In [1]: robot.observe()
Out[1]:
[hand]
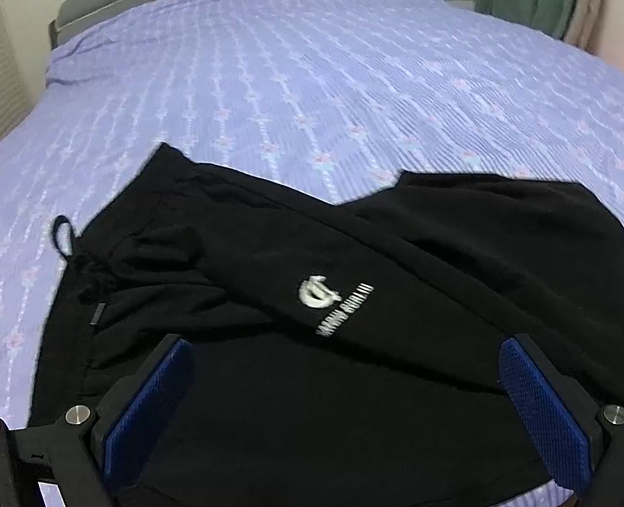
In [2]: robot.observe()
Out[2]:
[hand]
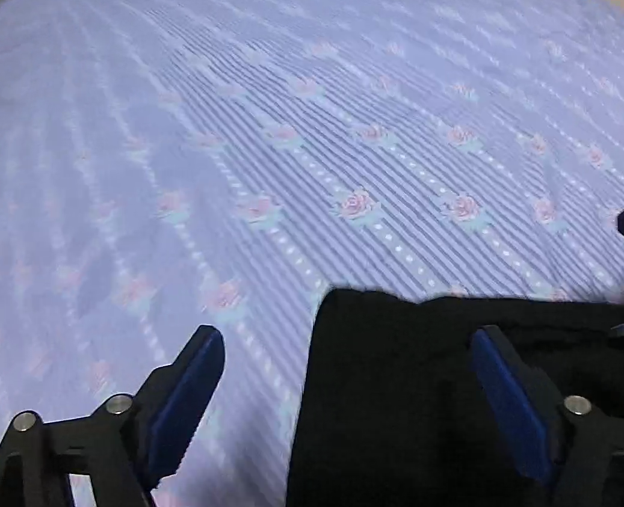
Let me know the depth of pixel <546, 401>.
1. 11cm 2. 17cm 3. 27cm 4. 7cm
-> 4
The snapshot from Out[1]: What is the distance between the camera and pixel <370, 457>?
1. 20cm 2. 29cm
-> 1
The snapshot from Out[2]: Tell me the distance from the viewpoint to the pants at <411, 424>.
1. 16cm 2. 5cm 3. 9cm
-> 1
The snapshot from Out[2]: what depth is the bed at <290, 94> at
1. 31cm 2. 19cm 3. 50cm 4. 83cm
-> 1
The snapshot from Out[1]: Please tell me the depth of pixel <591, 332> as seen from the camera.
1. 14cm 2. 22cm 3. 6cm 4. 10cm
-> 2
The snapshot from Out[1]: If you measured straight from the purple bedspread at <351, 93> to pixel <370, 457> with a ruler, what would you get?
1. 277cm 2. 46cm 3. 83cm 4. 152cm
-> 2
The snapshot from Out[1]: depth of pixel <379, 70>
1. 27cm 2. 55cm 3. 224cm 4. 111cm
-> 2
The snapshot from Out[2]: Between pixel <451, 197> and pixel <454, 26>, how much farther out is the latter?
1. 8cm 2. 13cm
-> 2
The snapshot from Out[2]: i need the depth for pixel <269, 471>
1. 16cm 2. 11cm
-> 1
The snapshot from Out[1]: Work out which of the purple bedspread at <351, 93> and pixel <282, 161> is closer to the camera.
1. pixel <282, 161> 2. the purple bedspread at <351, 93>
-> 1
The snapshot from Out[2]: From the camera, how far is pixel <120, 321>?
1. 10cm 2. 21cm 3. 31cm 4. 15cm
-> 2
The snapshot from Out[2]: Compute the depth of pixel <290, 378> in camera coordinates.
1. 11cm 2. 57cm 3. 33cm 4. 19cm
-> 4
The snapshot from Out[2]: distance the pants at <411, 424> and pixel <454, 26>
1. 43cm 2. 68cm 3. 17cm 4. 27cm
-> 1
